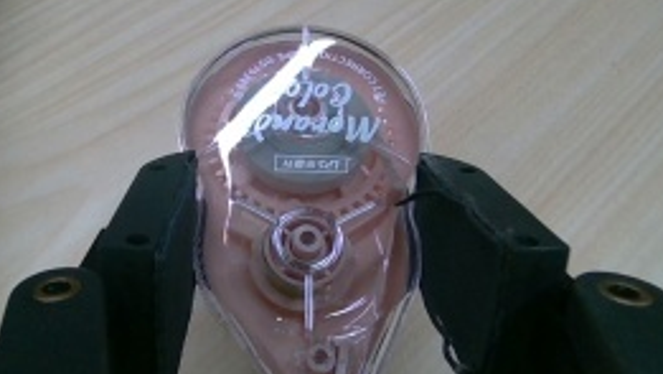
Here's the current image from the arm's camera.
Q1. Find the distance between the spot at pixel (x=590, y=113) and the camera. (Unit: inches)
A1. 7.4 in.

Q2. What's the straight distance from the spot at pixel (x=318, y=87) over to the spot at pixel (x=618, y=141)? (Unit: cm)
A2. 12.2 cm.

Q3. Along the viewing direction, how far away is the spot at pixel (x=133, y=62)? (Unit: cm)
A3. 18.0 cm.

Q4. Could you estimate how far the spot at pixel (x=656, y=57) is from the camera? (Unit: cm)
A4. 20.4 cm.

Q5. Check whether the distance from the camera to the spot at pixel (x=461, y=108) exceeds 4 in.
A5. Yep.

